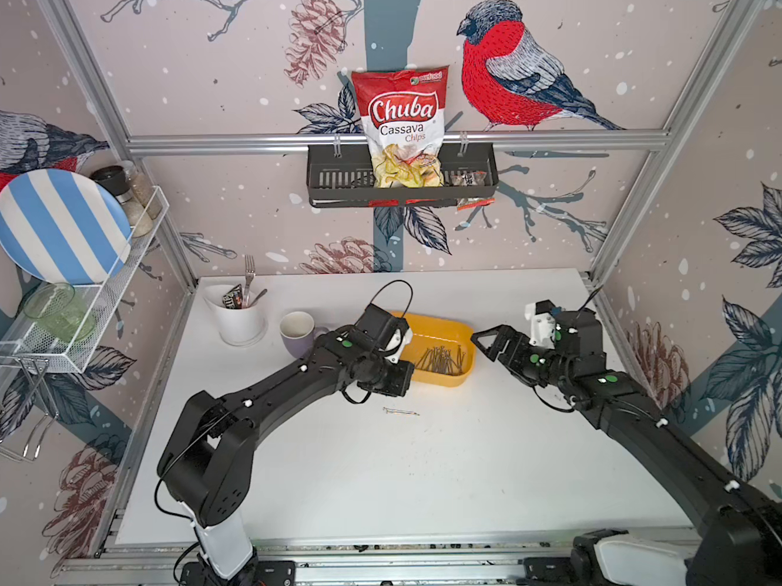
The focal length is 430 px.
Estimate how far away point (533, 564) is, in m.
0.765
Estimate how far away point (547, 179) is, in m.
1.074
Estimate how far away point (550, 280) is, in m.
1.230
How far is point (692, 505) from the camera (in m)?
0.460
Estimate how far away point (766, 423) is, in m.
0.749
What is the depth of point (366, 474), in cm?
87.7
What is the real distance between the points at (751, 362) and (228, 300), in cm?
109.0
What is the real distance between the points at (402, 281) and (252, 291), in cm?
48.4
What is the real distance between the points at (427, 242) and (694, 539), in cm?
88.2
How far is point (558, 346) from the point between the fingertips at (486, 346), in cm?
18.4
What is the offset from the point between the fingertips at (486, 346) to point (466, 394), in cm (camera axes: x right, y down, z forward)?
-0.5, 12.5, 16.3
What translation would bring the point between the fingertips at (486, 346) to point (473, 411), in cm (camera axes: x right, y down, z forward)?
0.6, 15.9, 13.3
